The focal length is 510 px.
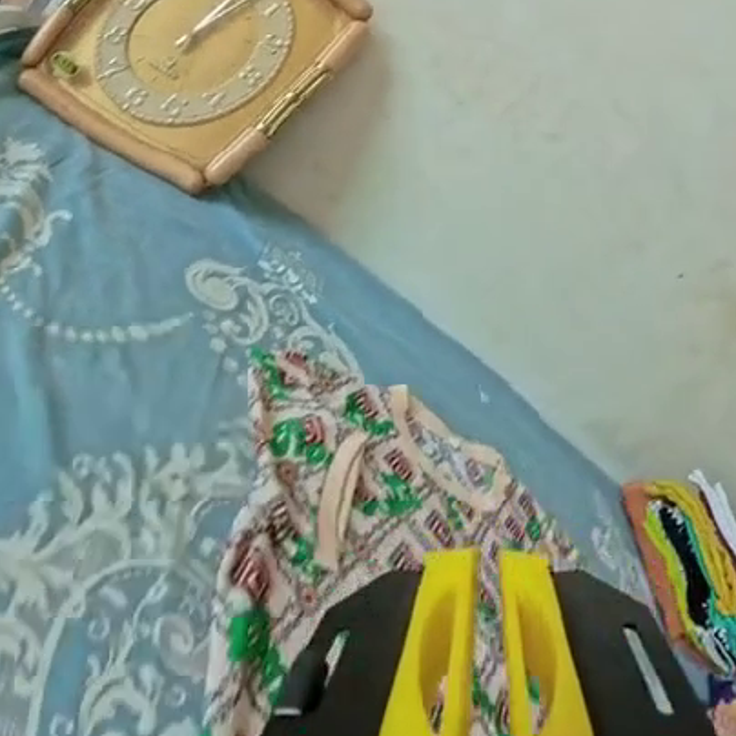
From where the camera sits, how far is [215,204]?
89.5 centimetres

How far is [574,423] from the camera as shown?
133.6 cm

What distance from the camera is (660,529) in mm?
1150

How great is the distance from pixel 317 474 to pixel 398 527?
11.9cm

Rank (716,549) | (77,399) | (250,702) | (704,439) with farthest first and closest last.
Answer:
(704,439)
(716,549)
(77,399)
(250,702)

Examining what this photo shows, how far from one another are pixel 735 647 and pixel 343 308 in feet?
3.967

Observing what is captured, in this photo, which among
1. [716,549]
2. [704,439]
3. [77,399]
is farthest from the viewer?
[704,439]

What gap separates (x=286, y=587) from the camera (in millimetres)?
433

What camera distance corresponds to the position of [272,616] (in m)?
0.399

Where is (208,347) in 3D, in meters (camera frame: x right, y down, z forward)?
(-0.187, -0.032, 0.619)

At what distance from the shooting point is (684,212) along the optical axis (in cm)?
102.4

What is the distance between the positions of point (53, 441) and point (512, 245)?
95.2cm

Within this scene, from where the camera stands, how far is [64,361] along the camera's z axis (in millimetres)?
467

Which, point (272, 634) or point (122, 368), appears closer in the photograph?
point (272, 634)

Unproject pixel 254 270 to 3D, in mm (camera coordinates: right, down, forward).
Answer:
(-176, -156, 822)

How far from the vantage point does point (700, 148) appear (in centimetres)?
94.7

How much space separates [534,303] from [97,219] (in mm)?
888

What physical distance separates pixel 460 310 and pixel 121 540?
940 millimetres

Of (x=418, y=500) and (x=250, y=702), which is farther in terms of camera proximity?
(x=418, y=500)

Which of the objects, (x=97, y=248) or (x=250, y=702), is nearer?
(x=250, y=702)

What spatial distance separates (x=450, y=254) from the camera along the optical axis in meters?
1.117

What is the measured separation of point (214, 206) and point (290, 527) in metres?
0.618

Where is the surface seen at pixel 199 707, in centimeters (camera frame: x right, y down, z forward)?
(-13.2, 22.2, 30.0)
